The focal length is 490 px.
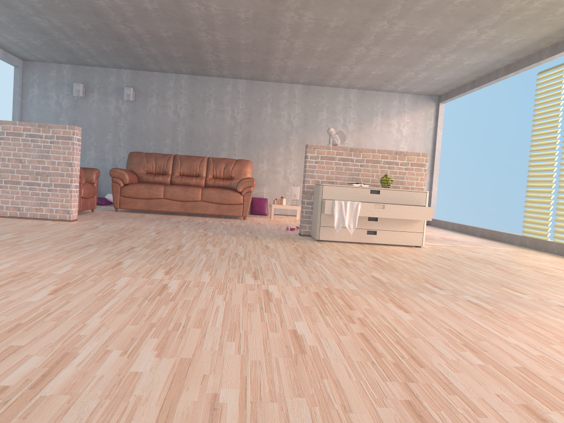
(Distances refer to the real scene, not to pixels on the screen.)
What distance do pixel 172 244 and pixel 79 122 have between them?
5.82 meters

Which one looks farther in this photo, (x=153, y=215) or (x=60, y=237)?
(x=153, y=215)

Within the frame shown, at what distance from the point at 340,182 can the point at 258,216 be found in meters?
3.22

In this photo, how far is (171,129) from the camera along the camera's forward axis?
8999 millimetres

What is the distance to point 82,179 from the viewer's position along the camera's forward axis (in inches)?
249

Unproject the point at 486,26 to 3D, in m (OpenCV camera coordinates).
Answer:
(2.26, -2.04, 5.40)

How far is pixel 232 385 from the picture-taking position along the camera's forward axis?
1348mm

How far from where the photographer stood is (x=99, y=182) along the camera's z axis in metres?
8.96

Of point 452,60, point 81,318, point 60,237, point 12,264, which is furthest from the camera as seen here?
point 452,60

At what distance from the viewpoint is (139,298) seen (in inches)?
88.2

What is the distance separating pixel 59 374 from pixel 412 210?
13.7ft

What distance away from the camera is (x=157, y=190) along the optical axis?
288 inches

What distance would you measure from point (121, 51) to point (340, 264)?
569cm

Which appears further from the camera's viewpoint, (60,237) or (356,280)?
(60,237)

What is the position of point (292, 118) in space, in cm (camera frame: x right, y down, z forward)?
(19, -175, 915)

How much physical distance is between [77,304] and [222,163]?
20.3 ft

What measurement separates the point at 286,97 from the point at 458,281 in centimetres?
648

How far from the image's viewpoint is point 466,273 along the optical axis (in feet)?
12.1

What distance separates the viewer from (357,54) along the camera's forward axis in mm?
6839

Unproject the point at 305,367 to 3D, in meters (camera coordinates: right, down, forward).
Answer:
(0.07, 0.49, 1.53)

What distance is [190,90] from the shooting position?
8.98m

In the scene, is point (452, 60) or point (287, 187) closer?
point (452, 60)

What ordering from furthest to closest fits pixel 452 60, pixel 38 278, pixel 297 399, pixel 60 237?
pixel 452 60, pixel 60 237, pixel 38 278, pixel 297 399
